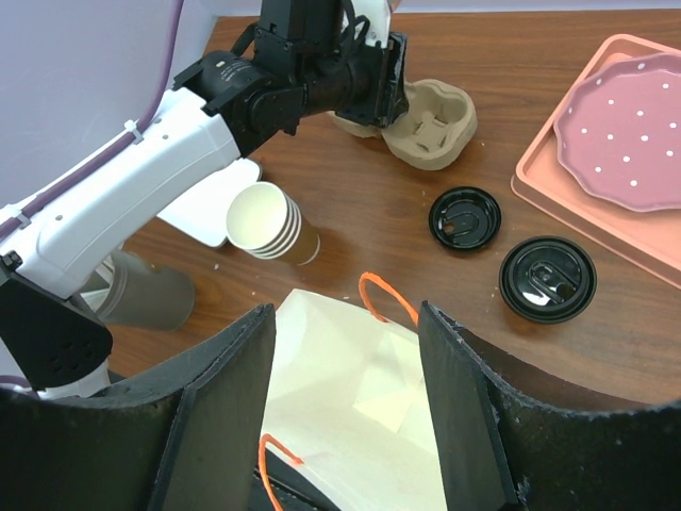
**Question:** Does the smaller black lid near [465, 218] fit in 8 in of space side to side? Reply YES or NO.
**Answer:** YES

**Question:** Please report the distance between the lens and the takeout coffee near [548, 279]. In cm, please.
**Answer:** approx. 40.4 cm

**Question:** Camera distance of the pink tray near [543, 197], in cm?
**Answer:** approx. 50.0 cm

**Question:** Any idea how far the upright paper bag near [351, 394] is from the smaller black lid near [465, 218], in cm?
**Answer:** approx. 27.3 cm

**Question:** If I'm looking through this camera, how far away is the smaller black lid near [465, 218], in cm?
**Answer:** approx. 54.7 cm

